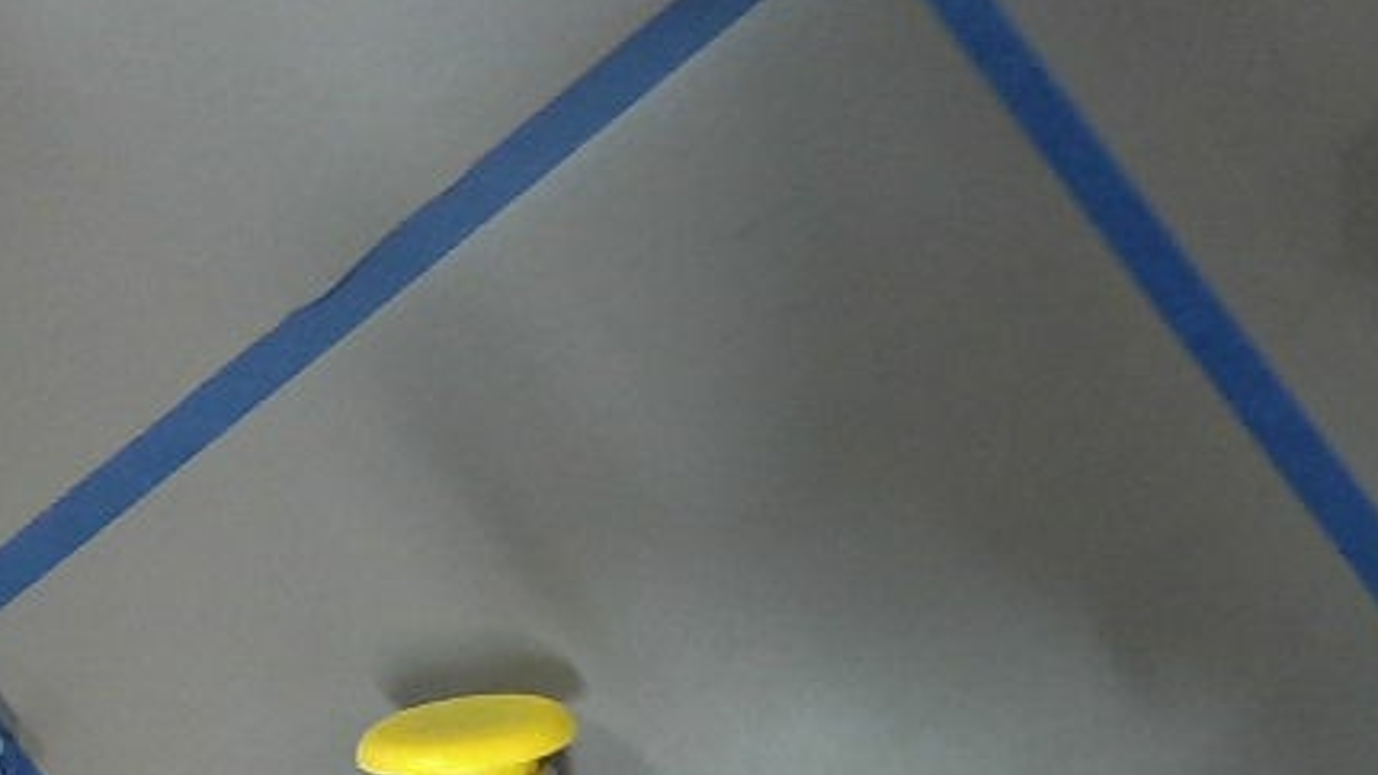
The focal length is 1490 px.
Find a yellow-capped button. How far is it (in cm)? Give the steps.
Position in the image: (472, 747)
Opposite edges: (357, 761), (573, 734)
Size in pixels = sqrt((573 - 357)^2 + (761 - 734)^2) = 218 px
Actual size: about 3.8 cm
Depth = focal length * actual size / size in pixels = 1490 * 3.8 / 218 = 26.0 cm
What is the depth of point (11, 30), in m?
0.283
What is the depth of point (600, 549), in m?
0.282
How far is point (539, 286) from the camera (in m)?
0.278
